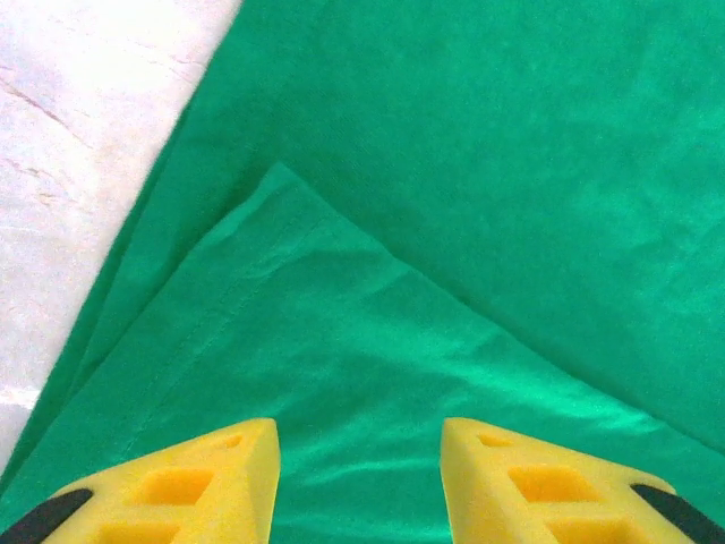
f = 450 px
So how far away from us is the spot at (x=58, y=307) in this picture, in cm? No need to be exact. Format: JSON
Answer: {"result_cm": 12}
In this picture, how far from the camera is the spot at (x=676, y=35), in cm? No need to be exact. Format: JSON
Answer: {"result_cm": 16}
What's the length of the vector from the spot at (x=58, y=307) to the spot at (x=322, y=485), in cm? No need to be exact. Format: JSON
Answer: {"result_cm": 10}
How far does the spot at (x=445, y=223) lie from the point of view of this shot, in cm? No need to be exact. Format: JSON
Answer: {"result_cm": 15}
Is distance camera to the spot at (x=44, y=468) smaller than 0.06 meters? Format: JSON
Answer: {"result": false}
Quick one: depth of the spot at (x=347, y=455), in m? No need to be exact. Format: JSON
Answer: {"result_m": 0.15}
